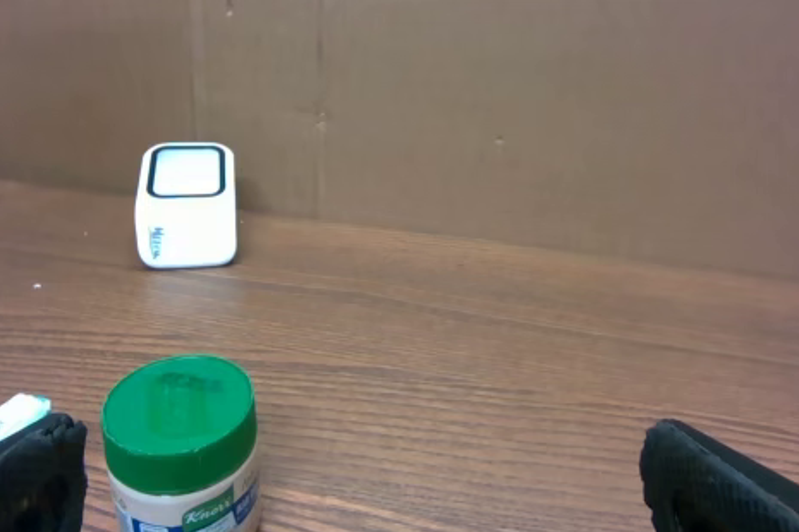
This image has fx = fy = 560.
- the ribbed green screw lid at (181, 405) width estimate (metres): 0.062
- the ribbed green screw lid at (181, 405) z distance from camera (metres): 0.247
